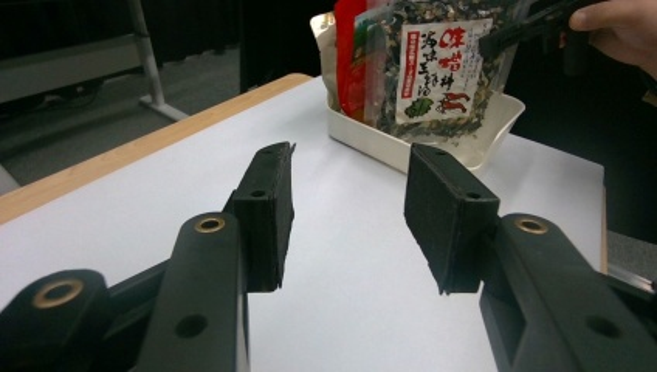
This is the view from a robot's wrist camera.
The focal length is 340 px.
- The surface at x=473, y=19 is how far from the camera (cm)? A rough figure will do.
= 36
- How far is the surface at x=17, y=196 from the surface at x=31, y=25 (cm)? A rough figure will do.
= 169
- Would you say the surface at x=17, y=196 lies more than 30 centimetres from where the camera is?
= yes
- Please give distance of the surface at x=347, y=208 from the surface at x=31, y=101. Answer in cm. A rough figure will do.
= 206
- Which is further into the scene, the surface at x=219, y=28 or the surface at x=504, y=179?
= surface at x=219, y=28
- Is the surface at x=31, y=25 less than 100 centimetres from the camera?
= no
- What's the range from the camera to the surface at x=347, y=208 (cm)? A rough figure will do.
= 38
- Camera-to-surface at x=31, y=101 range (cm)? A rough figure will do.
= 169
